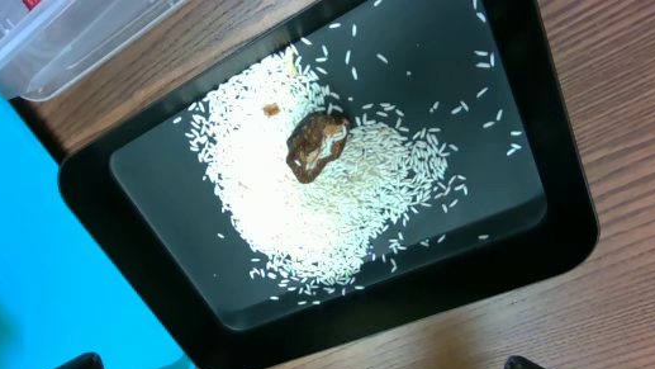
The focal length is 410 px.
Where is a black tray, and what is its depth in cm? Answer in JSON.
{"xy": [241, 331], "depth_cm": 32.7}
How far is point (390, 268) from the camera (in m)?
0.285
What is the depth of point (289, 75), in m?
0.236
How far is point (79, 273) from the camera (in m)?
0.326
